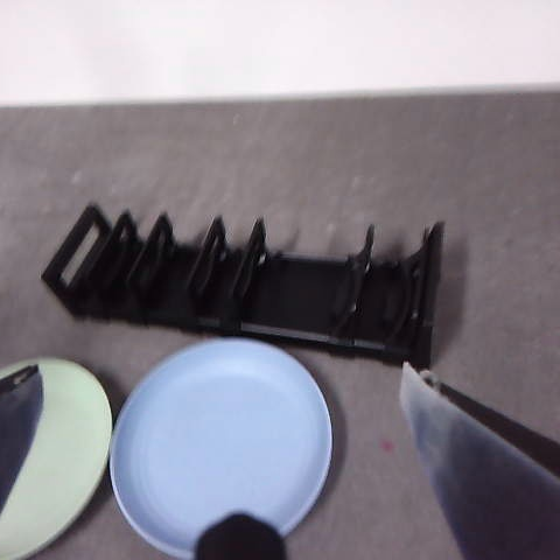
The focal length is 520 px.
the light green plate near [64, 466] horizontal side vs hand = left
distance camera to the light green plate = 510 mm
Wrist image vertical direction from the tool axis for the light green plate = down
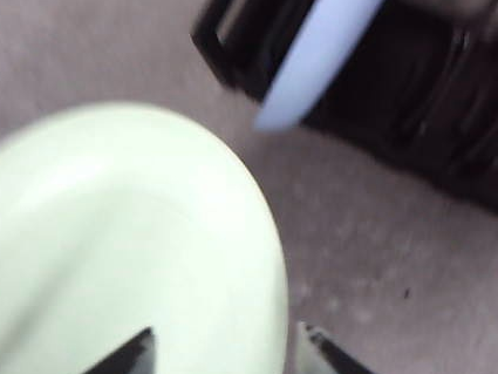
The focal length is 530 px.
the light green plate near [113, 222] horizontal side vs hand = left
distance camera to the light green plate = 248 mm
